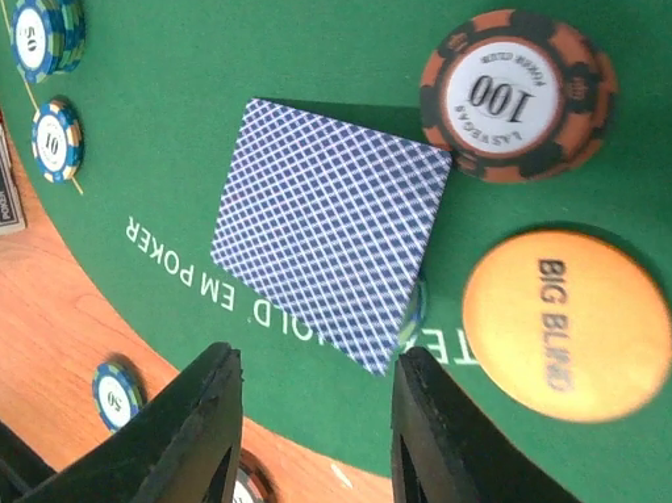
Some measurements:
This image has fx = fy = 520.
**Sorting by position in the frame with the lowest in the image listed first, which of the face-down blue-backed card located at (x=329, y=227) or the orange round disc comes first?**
the orange round disc

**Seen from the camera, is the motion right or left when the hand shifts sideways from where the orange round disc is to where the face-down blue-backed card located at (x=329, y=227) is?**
left

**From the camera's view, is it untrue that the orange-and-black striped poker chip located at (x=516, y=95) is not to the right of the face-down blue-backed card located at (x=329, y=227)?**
yes

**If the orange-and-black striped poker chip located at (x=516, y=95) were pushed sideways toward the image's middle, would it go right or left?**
left

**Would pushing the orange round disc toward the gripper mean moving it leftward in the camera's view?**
yes

